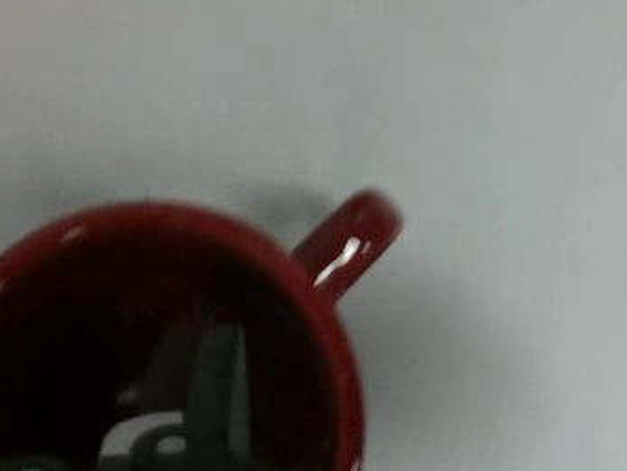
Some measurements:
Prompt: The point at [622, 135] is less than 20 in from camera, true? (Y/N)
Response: Y.

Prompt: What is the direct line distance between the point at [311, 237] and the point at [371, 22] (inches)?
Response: 3.9 in.

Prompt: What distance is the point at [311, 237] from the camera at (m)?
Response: 0.270 m.

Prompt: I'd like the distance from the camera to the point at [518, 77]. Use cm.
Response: 33.9 cm.

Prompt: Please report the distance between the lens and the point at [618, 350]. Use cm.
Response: 33.0 cm.

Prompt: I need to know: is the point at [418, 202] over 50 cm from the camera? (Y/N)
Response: N.

